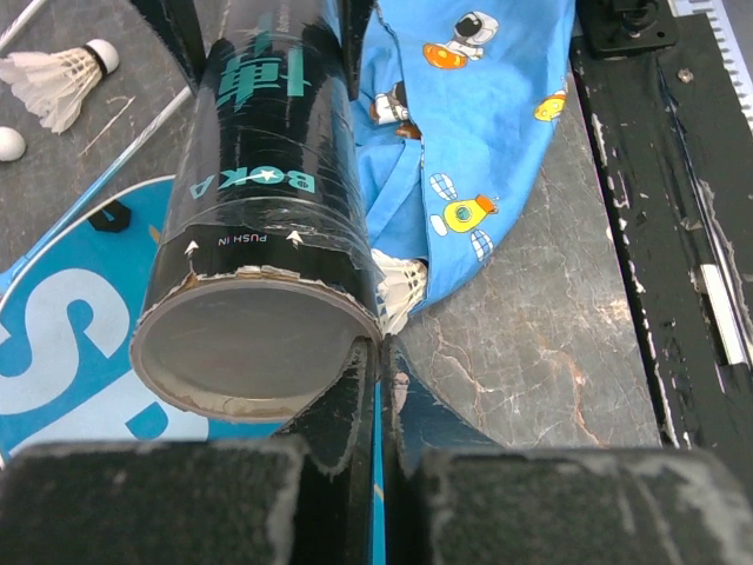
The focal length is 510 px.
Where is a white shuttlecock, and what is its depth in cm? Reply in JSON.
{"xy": [51, 79], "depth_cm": 38.5}
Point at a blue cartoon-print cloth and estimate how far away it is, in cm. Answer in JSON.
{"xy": [464, 61], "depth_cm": 39.2}
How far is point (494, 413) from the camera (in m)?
0.331
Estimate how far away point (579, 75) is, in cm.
41.1
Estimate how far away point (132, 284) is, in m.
0.355
